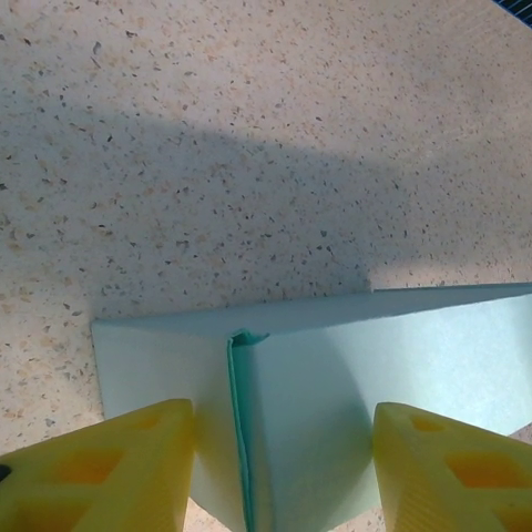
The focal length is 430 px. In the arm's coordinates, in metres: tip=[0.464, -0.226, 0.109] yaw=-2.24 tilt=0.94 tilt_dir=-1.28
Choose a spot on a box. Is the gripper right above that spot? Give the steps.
Box: at (368, 367)
Going straight down, the gripper lands at: (285, 423)
Error right in the picture: about 0.016 m
Error up in the picture: about 0.012 m
Picture right, in the arm's axes = (cos(yaw), sin(yaw)) = (cos(-2.24), sin(-2.24)) = (-0.620, -0.784)
Picture up, in the arm's axes = (-sin(yaw), cos(yaw)) = (0.784, -0.620)
Move = error right * picture right + error up * picture up = 0.016 * (-0.620, -0.784) + 0.012 * (0.784, -0.620) = (-0.001, -0.020) m
Target = tip + move = (0.464, -0.226) + (-0.001, -0.020) = (0.463, -0.246) m
Distance to move = sqrt((-0.001)^2 + (-0.020)^2) = 0.02002 m
Lined up (within 0.02 m)? 0.02002 >= 0.02, so no
